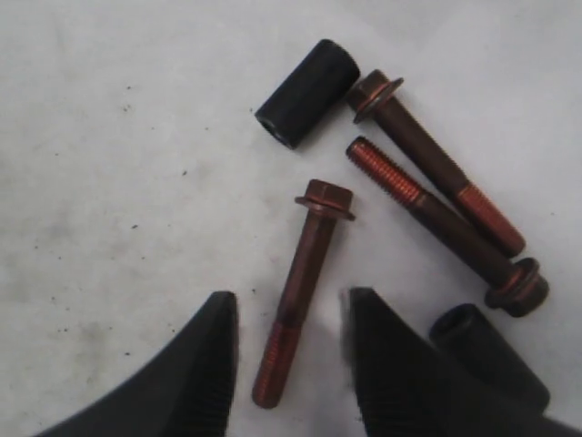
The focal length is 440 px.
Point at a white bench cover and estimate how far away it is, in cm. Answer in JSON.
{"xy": [109, 137], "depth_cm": 15.7}
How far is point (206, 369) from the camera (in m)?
0.083
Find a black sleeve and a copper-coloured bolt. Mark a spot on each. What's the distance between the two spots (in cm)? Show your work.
Black sleeve: pixel (491, 356), depth ~ 13.3 cm
Copper-coloured bolt: pixel (305, 264), depth ~ 14.3 cm
Difference across the image ~ 6.0 cm
Depth difference = 14.3 - 13.3 = 1.0 cm
Total distance = sqrt(difference across the image**2 + depth difference**2) = sqrt(6.0**2 + 1.0**2) = 6.1 cm
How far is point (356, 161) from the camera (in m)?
0.149
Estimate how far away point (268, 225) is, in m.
0.153
